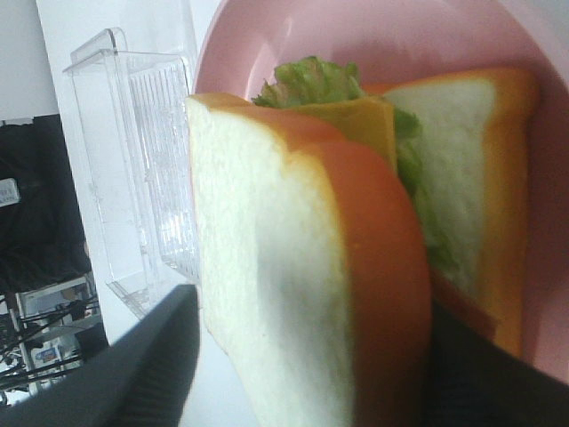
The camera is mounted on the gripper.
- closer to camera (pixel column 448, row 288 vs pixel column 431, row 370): pixel column 431, row 370
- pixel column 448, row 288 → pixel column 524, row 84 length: 0.05 m
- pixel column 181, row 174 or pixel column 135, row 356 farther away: pixel column 181, row 174
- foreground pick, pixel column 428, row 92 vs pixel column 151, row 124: pixel column 428, row 92
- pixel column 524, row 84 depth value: 0.11 m
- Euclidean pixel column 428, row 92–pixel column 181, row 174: 0.25 m
